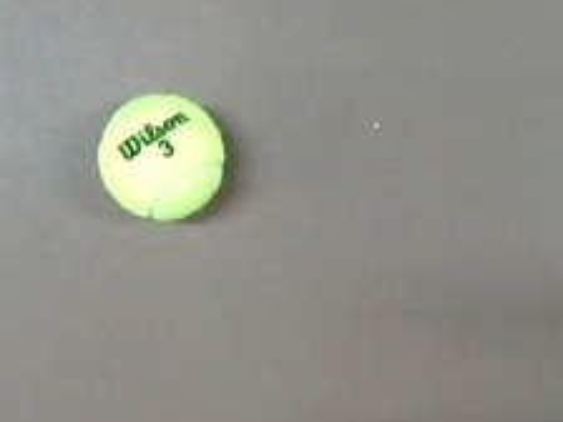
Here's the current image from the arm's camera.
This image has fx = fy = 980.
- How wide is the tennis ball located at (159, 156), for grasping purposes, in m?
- 0.067m
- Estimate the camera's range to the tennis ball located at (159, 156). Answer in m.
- 0.511m
